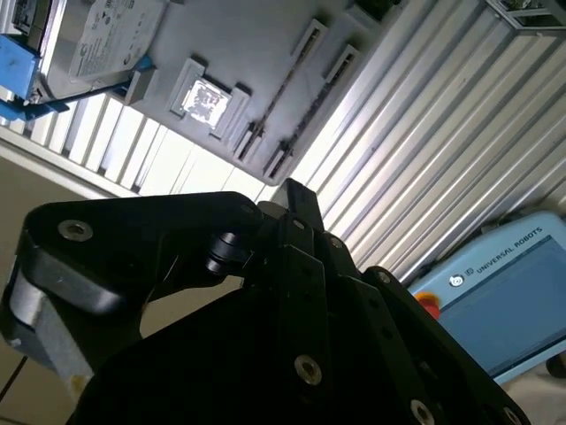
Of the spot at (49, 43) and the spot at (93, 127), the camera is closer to the spot at (49, 43).
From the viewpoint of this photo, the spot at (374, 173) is 38.1 centimetres away.
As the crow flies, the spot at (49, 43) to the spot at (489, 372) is 60.0 centimetres.
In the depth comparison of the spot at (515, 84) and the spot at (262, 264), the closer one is the spot at (262, 264).
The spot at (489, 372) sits 48.4 centimetres from the camera.
